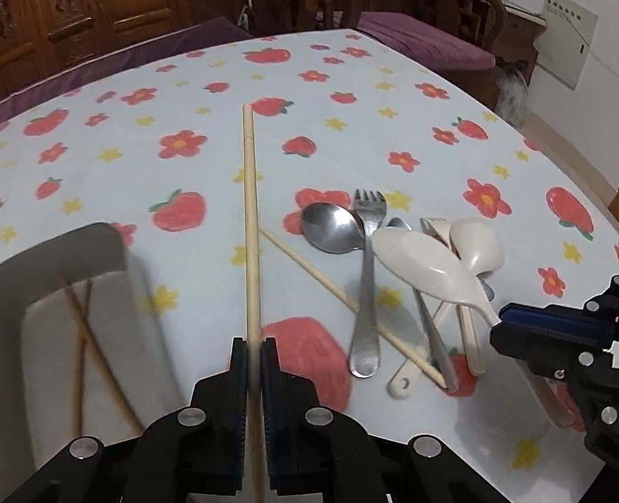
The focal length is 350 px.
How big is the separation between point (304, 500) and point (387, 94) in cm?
47.7

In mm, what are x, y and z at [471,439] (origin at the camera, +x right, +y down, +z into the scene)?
(112, 120, 188)

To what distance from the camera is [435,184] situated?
0.34 m

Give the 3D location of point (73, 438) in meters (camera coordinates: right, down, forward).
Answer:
(-0.147, 0.122, 0.161)

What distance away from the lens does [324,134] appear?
1.228 ft

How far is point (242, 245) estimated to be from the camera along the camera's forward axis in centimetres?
27.0

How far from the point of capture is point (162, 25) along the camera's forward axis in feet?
3.05

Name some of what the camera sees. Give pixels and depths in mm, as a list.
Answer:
- fork (368, 274): 255 mm
- pale wooden chopstick (251, 229): 160 mm
- white cloth (425, 133): 395 mm
- steel spoon (332, 229): 268 mm
- grey metal tray (1, 330): 171 mm

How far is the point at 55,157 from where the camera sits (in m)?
0.34

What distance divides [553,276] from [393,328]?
187 millimetres

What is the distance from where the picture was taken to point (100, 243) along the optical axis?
215mm

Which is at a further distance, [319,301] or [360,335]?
[319,301]

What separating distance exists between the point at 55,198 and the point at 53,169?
63 millimetres

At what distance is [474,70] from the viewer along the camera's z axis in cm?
96.1

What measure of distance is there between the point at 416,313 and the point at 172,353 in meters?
0.17

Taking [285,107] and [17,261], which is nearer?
[17,261]

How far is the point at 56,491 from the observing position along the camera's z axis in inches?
1.73

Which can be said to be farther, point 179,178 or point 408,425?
point 179,178
